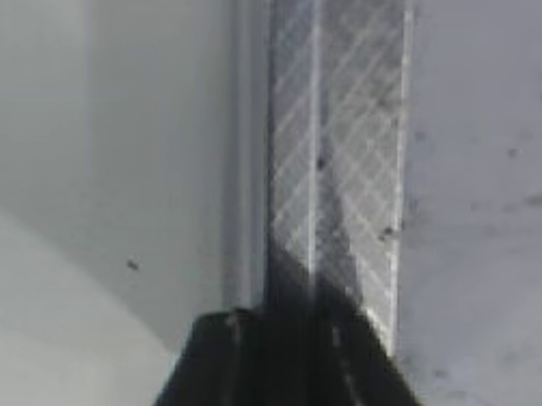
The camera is 0.108 m above the table.
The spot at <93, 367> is 0.000 m above the table.
